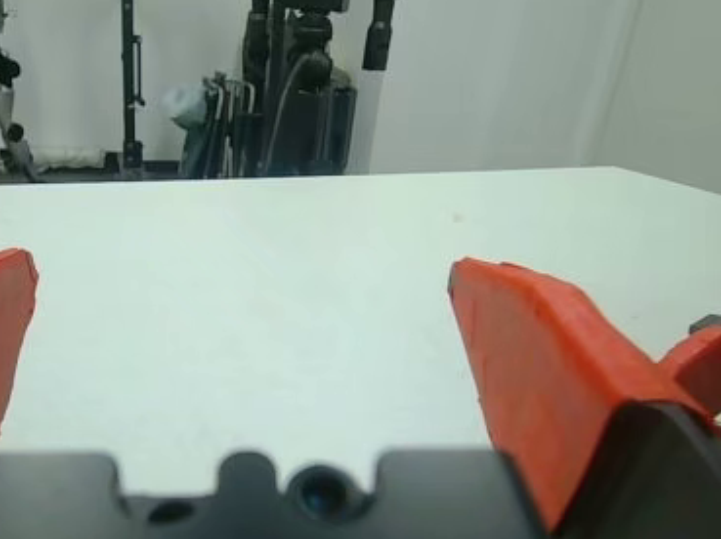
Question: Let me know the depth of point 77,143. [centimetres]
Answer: approx. 309.7 cm

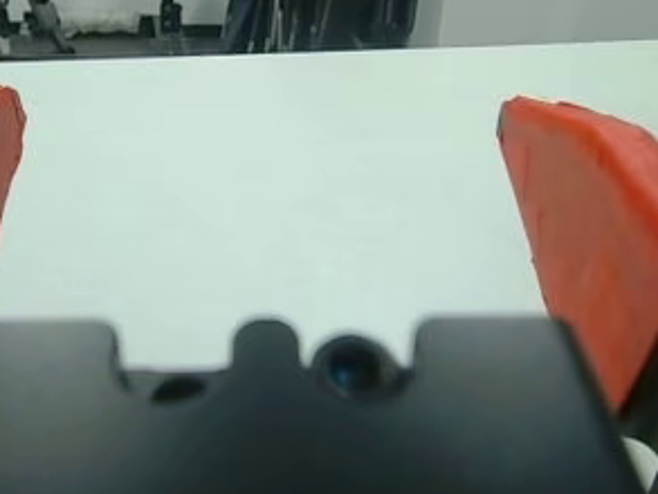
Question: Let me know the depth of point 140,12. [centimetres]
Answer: approx. 319.6 cm

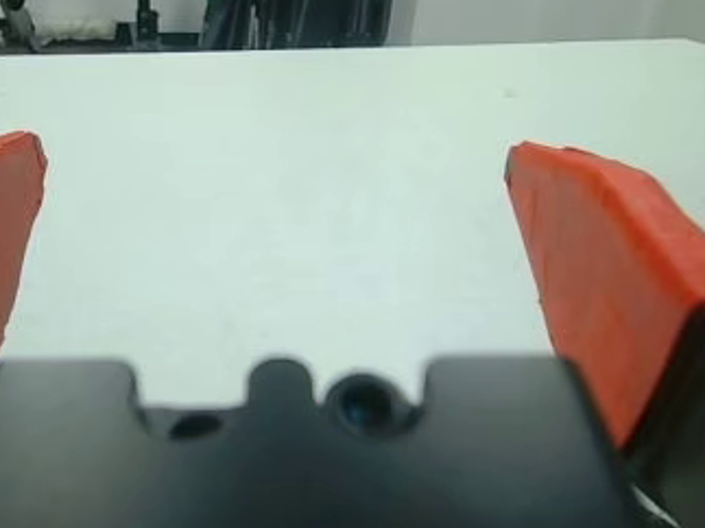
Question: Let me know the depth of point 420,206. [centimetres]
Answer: approx. 37.8 cm

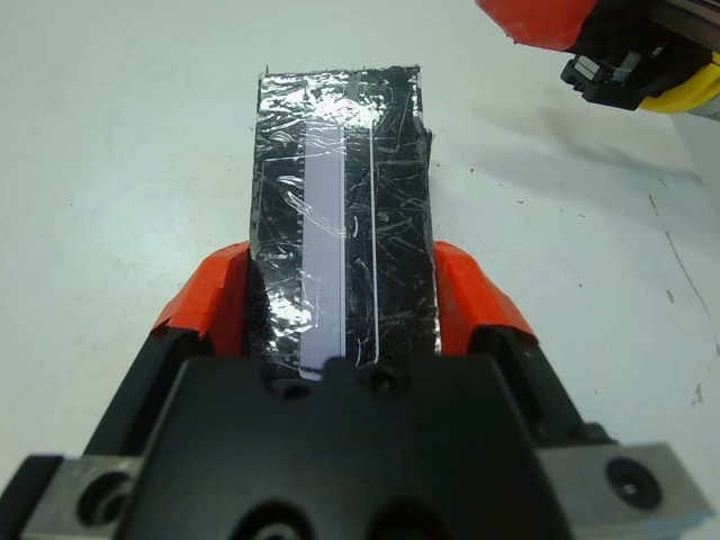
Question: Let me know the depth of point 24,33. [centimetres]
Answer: approx. 18.0 cm

